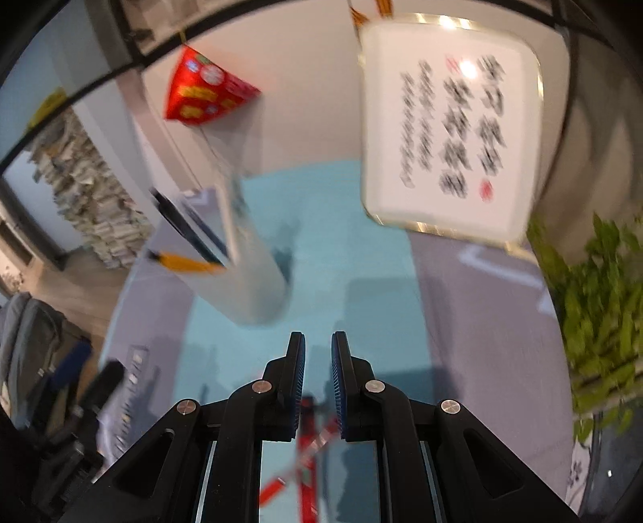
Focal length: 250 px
Let me know whether point (334, 173) is farther from the camera than 20 cm. Yes
Which lies at a shorter distance from the camera: point (146, 249) or point (321, 298)? Point (321, 298) is closest.
Is it more than 37 cm from the camera to point (351, 114)? Yes
how far apart point (351, 114) and point (302, 453)
(Unit: centimetres) That's roughly 58.7 cm.
Between point (302, 453) and point (328, 254), which is further from where the shot was taken? Point (328, 254) sits farther back.
Find the distance between point (334, 173) and point (207, 381). (Unit: centimetres) Around 32.3 cm.
